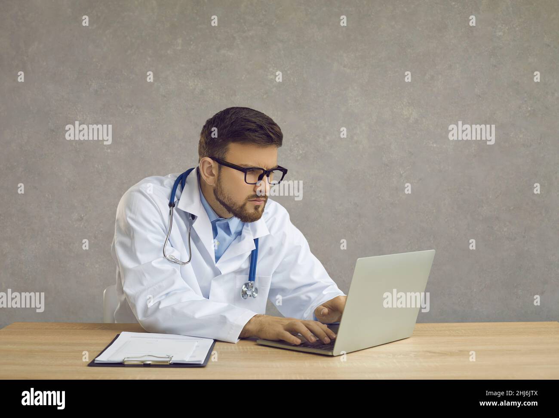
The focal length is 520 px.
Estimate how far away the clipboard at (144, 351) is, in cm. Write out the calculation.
Opposite edges: (103, 349), (212, 349)
Physical size ≈ 23.7 cm
Apparent size = 212 − 103 = 109 px
Depth = focal length × physical size ÷ apparent size = 520 × 23.7 ÷ 109 = 113.1 cm
